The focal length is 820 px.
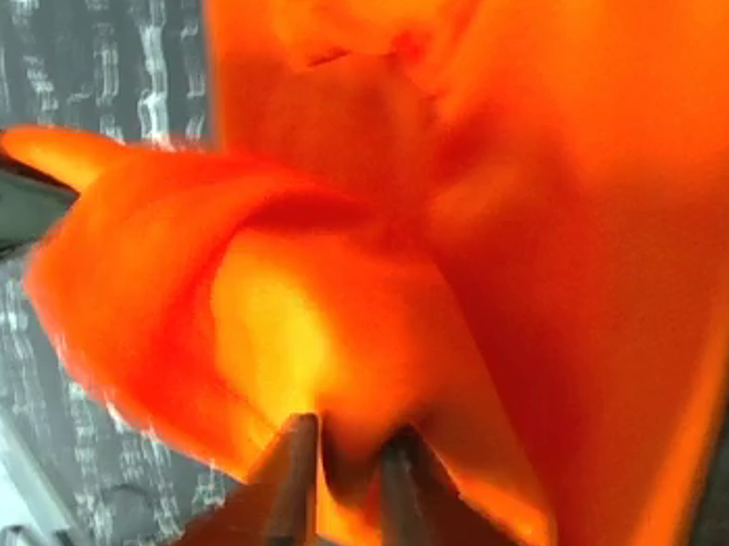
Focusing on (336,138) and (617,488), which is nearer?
(617,488)

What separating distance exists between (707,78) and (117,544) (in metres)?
0.57

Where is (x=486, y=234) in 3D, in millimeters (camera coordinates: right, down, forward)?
(29, -9, 195)

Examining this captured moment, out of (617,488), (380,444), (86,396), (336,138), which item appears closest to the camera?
(380,444)

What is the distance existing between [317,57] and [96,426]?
0.41 m

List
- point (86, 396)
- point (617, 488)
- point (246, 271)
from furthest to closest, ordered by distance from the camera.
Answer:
1. point (86, 396)
2. point (617, 488)
3. point (246, 271)

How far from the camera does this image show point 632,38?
0.17 m

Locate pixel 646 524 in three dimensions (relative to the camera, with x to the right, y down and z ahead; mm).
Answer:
(66, 59, 187)

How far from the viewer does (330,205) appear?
18.5cm

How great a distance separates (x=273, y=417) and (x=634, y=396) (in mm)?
81

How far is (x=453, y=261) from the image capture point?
0.658ft

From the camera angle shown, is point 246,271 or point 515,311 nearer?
point 246,271

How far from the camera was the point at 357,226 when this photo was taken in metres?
0.18

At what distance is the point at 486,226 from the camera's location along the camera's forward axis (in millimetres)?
194

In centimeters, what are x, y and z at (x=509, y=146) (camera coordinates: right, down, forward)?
(3.3, -2.9, 19.0)

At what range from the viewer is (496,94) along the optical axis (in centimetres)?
19.0

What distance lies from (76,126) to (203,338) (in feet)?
1.07

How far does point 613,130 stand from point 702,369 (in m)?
0.05

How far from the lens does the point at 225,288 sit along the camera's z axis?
0.558ft

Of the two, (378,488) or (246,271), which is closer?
(378,488)

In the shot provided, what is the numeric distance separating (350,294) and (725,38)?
3.30 inches

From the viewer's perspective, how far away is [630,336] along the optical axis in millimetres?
177

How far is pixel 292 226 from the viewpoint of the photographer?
178mm
